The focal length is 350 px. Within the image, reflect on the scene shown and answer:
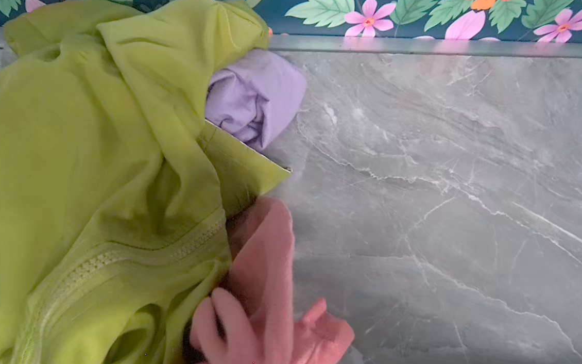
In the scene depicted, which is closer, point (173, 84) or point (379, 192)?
point (173, 84)

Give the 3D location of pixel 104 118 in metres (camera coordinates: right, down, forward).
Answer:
(-0.127, -0.040, 0.224)

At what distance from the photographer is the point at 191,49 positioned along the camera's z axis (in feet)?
0.832

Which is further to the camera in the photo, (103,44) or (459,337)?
(459,337)

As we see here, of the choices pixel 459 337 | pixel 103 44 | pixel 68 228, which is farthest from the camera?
pixel 459 337

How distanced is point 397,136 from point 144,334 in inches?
12.33

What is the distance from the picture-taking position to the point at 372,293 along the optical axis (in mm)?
338

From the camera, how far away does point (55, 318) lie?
0.579 ft

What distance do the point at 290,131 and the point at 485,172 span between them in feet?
0.709

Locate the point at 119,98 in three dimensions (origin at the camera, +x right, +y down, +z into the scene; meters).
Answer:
(-0.117, -0.053, 0.226)

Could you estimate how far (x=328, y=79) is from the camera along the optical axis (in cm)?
40.5

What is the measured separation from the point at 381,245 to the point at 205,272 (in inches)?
7.95

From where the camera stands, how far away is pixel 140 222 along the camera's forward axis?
217 mm

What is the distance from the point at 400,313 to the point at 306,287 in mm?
93

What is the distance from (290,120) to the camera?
0.350 meters

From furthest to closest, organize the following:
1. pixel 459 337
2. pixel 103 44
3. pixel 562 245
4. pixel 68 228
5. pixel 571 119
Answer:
pixel 571 119 → pixel 562 245 → pixel 459 337 → pixel 103 44 → pixel 68 228

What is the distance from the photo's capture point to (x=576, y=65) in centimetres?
45.5

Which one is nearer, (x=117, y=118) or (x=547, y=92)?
(x=117, y=118)

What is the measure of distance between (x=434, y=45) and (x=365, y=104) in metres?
0.137

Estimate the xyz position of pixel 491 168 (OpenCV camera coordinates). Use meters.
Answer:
(0.215, -0.013, 0.397)

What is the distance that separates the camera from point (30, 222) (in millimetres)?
203

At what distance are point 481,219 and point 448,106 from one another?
0.125 m

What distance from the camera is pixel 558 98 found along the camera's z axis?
1.436ft
